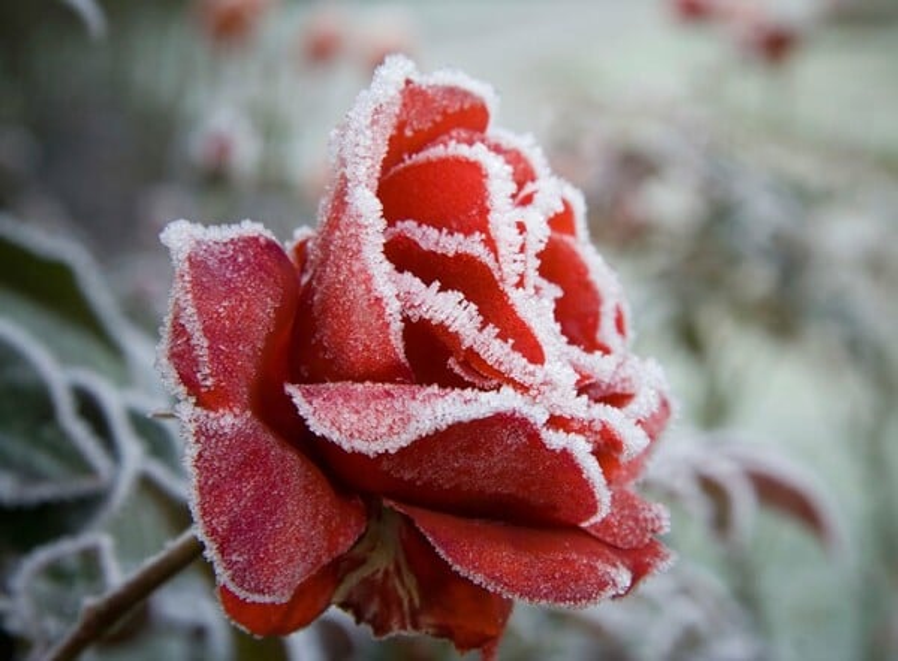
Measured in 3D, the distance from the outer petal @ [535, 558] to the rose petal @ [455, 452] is two centimetres.
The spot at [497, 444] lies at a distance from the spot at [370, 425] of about two centimetres.
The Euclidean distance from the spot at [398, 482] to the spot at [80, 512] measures fourteen centimetres.
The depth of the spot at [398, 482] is twenty-four centimetres.
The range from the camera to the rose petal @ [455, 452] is twenty-three centimetres.
